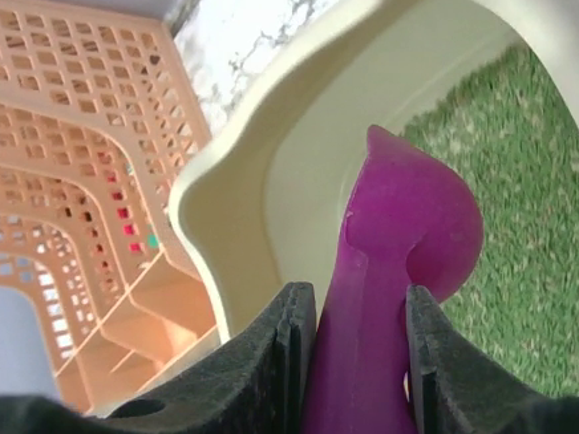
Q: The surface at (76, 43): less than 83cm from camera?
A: Yes
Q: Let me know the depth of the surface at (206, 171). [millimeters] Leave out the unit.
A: 307
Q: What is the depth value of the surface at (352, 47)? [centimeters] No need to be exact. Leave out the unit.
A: 29
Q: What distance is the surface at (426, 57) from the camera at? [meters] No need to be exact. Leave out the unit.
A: 0.34
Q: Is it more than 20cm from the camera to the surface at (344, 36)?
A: Yes
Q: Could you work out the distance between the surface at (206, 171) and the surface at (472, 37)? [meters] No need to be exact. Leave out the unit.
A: 0.17
